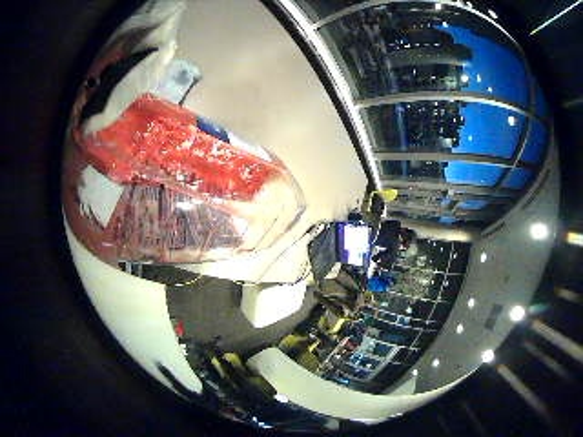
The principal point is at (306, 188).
Input: Please compute the straight-line distance between the spot at [361, 128] and the spot at [379, 117]. Give it in meters.
Output: ~1.47 meters
Input: Please compute the straight-line distance between the spot at [388, 82] and the spot at [367, 146]. Give it in meters.
Output: ~1.40 meters
Input: Please compute the straight-line distance between the spot at [430, 166] and the spot at [374, 195]. Give it in meters.
Output: ~2.22 meters
Input: I need to know which is nearer the camera, the spot at [388, 82] or the spot at [379, 117].
Output: The spot at [388, 82]
Input: What is the depth value of the spot at [367, 146]? Give it in meters.
Output: ~2.51 meters
Input: From the camera, how far is the spot at [430, 166]? Give it in meters.
Output: ~3.01 meters
